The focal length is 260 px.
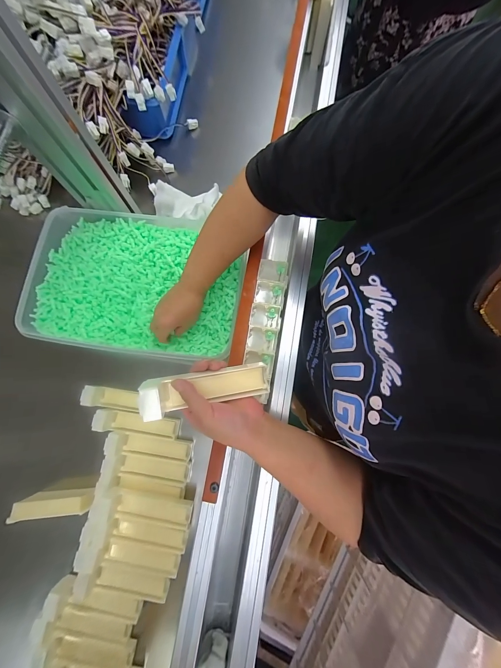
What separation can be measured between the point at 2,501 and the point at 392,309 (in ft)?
7.271

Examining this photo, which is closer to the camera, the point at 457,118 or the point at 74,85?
the point at 457,118

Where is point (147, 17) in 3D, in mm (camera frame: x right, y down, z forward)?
(-208, -638, 517)

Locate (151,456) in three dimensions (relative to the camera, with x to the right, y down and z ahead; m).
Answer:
(-0.179, 0.223, 0.465)

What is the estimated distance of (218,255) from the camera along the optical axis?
37.4cm

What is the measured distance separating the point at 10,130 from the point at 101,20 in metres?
0.339

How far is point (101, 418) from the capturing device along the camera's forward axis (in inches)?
17.76

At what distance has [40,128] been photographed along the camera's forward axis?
0.321 metres

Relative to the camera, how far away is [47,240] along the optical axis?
0.468 m

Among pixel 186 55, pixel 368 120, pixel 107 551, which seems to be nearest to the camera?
pixel 368 120

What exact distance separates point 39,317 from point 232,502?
48.0 centimetres

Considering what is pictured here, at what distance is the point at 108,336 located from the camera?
1.466ft

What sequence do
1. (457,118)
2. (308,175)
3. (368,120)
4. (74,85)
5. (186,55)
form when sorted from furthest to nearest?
1. (186,55)
2. (74,85)
3. (308,175)
4. (368,120)
5. (457,118)

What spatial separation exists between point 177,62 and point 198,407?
0.816m

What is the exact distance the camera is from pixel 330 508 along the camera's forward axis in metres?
0.278

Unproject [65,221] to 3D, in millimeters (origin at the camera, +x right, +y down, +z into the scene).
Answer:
(-348, -210, 481)

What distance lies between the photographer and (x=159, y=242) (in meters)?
0.463

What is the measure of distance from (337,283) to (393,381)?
114mm

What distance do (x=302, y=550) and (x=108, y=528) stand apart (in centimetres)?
65.4

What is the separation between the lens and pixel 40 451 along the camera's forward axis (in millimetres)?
1719

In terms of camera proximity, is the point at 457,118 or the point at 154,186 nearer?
the point at 457,118

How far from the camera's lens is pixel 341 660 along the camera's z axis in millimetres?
433
